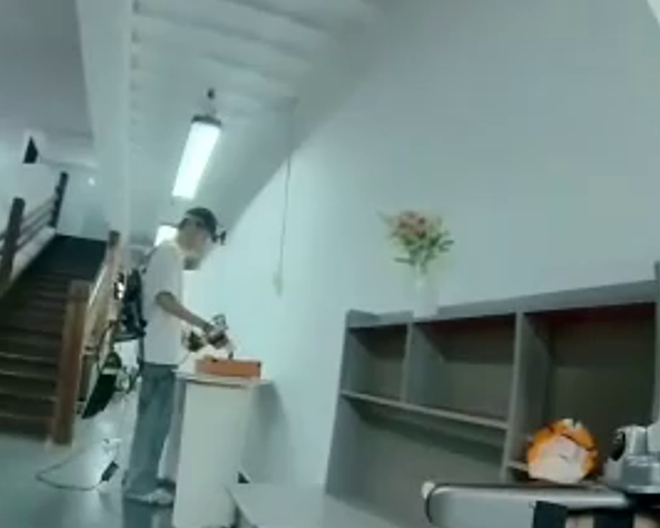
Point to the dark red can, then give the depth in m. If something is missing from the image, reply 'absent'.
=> absent
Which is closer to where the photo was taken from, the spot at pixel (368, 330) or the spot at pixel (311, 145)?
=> spot at pixel (368, 330)
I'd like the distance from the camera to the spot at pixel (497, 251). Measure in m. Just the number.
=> 0.97
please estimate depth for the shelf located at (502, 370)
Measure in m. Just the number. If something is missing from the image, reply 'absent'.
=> 0.84
